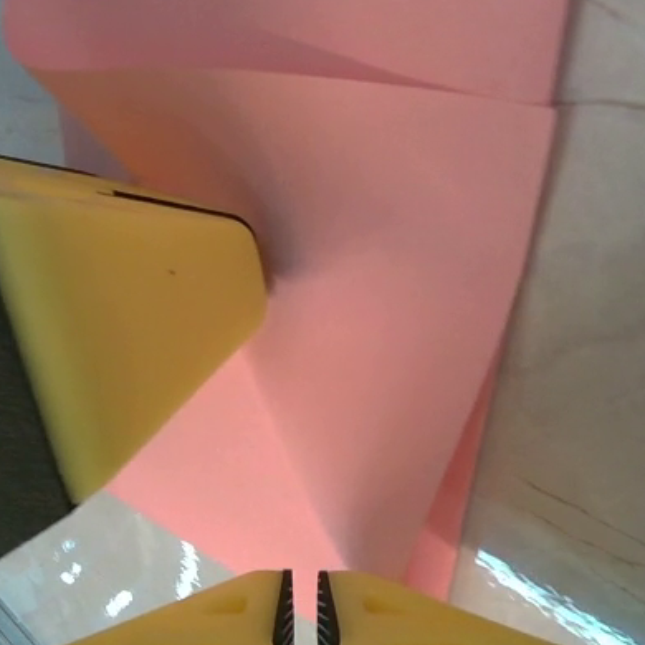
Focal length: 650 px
the paper at (389, 194) lateral offset	right: 1 centimeter
the paper at (389, 194) distance from viewpoint	8 centimeters
